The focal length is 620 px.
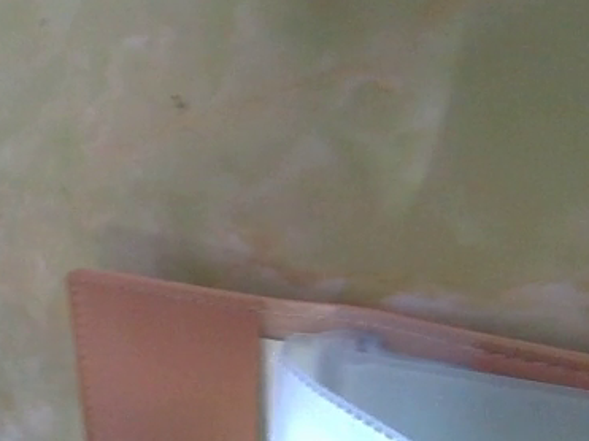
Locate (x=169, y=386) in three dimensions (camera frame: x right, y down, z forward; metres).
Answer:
(-0.030, 0.040, 0.144)

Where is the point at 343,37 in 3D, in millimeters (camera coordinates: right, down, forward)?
(9, -34, 121)

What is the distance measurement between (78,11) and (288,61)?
0.070 metres

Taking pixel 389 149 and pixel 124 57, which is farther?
pixel 124 57

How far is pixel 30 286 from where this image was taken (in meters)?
0.192

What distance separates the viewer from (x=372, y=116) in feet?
0.391

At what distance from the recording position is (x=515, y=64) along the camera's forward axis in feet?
0.342

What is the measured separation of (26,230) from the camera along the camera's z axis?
0.624ft

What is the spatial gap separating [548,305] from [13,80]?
160 mm

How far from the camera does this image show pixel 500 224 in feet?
0.354

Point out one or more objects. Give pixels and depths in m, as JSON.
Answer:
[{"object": "holder", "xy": [170, 429], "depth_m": 0.146}]

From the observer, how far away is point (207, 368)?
138 millimetres

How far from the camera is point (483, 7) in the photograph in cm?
10.6

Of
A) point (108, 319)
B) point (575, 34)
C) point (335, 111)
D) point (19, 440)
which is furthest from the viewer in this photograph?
point (19, 440)

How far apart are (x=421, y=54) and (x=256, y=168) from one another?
0.042 metres

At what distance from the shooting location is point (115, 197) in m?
0.164

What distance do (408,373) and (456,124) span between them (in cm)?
4.5

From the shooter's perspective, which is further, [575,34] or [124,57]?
[124,57]
